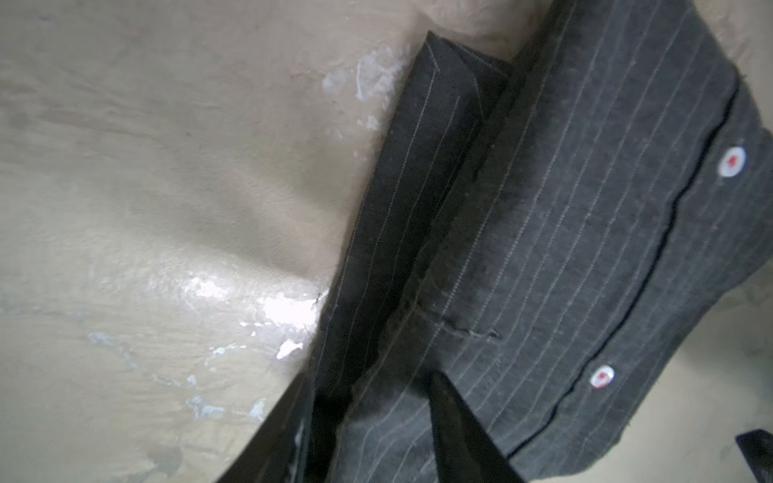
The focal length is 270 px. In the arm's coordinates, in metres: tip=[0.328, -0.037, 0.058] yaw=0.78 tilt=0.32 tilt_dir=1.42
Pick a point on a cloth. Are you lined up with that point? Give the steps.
Cloth: pixel (554, 235)
Spot straight below the gripper: (362, 368)
Gap right in the picture ≈ 0.069 m
Gap up in the picture ≈ 0.047 m
Picture right, in the arm's axes = (cos(yaw), sin(yaw)) = (cos(0.78), sin(0.78)) = (0.711, 0.703)
Picture up, in the arm's axes = (-sin(yaw), cos(yaw)) = (-0.703, 0.711)
Move = gap right * picture right + gap up * picture up = 0.069 * (0.711, 0.703) + 0.047 * (-0.703, 0.711) = (0.016, 0.082) m
Goal = tip + move = (0.328, -0.037) + (0.016, 0.082) = (0.344, 0.045) m
Length of the move = sqrt(0.016^2 + 0.082^2) = 0.084 m
Lined up (within 0.02 m)? 0.084 >= 0.02, so no
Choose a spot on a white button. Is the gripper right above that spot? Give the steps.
White button: pixel (602, 376)
Spot straight below the gripper: (362, 368)
Gap right in the picture ≈ 0.117 m
Gap up in the picture ≈ -0.024 m
Picture right, in the arm's axes = (cos(yaw), sin(yaw)) = (cos(0.78), sin(0.78)) = (0.711, 0.703)
Picture up, in the arm's axes = (-sin(yaw), cos(yaw)) = (-0.703, 0.711)
Move = gap right * picture right + gap up * picture up = 0.117 * (0.711, 0.703) + (-0.024) * (-0.703, 0.711) = (0.100, 0.065) m
Goal = tip + move = (0.328, -0.037) + (0.100, 0.065) = (0.428, 0.028) m
Length of the move = sqrt(0.100^2 + 0.065^2) = 0.119 m
Lined up (within 0.02 m)? 0.119 >= 0.02, so no
